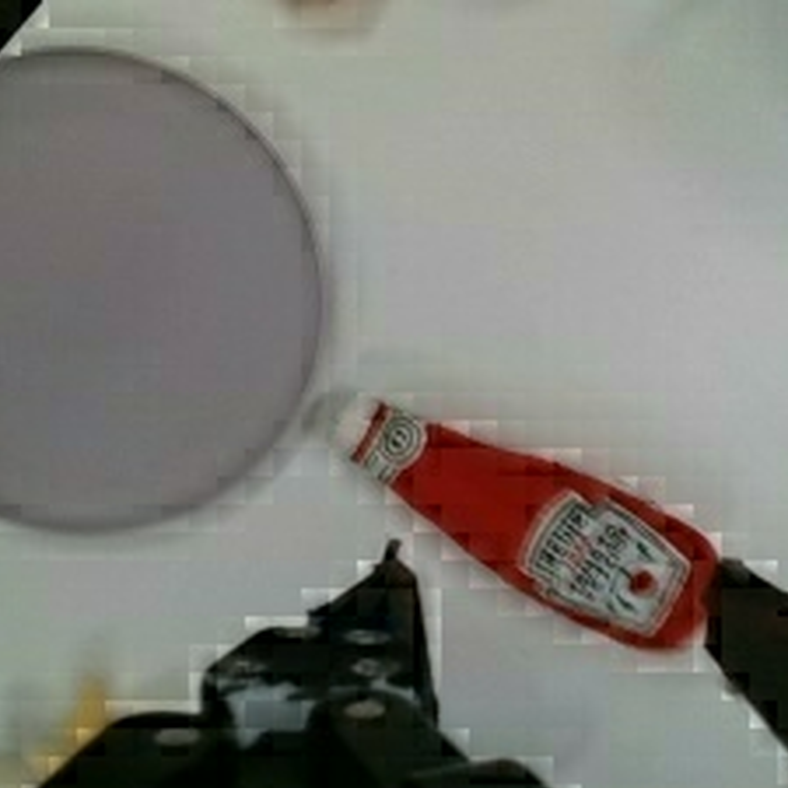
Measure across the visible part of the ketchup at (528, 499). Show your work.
Physical size ≈ 6.2 cm
Endpoints: (495, 573), (547, 459)
Size in pixels = sqrt((547 - 495)^2 + (573 - 459)^2) = 125 px
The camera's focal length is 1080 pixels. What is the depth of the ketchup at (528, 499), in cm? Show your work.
Depth = focal length * physical size / size in pixels = 1080 * 6.2 / 125 = 53.6 cm
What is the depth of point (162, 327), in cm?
55.0
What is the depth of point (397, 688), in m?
0.117
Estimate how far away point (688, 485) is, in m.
0.558
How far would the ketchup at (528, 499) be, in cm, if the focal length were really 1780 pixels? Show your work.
Depth = focal length * physical size / size in pixels = 1780 * 6.2 / 125 = 88.3 cm
